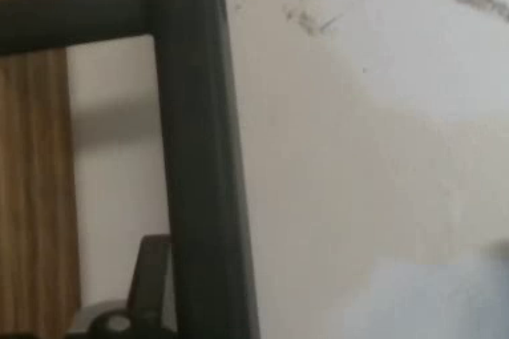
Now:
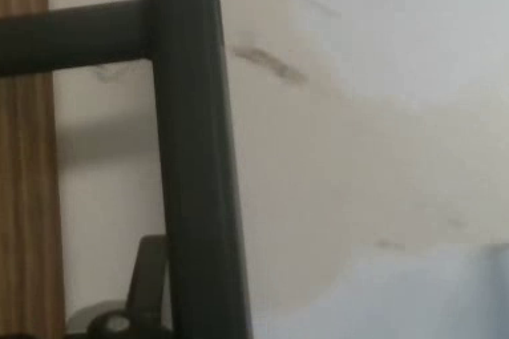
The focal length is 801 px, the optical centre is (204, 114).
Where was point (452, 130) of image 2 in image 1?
out of view
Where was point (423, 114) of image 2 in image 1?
out of view
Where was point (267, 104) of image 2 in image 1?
[496, 52]
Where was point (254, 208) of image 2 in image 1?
[486, 162]
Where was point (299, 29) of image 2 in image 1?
out of view
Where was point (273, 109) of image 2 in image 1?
[502, 58]
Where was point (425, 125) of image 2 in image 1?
out of view
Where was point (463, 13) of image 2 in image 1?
out of view
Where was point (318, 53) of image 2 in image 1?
out of view
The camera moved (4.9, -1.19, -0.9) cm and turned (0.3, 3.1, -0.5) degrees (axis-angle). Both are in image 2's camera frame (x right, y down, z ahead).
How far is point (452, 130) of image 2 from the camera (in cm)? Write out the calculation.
In image 1: out of view, so can't triangulate
Depth by eye ≈ 22.2 cm
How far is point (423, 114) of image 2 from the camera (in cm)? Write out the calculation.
In image 1: out of view, so can't triangulate
Depth by eye ≈ 22.4 cm
